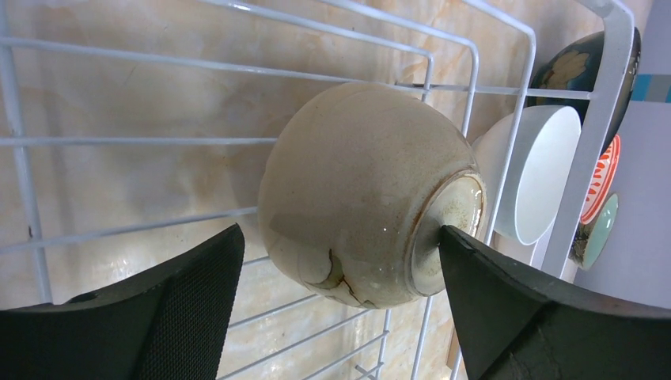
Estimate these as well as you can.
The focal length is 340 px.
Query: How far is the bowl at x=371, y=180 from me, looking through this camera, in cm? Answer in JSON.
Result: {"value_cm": 12.5}
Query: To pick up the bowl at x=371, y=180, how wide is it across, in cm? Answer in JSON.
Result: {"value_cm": 7.7}
